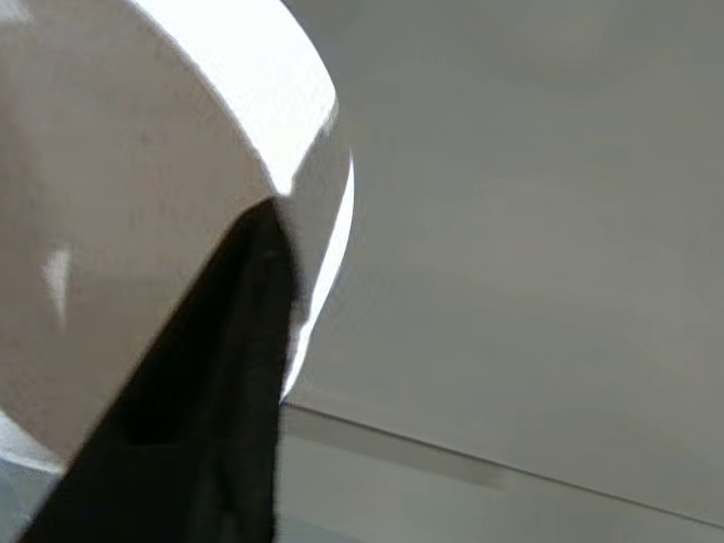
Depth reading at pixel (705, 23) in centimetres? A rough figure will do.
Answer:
19 cm
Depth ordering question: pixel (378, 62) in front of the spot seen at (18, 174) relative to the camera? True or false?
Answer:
False
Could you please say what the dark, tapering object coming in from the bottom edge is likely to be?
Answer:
A gripper finger
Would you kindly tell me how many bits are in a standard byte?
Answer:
Eight bits
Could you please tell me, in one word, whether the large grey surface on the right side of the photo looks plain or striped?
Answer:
Plain
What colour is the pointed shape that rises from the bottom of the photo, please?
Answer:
Black
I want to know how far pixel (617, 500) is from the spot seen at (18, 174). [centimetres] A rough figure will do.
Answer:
25 cm
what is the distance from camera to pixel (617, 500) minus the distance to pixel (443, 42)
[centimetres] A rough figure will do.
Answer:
7 cm
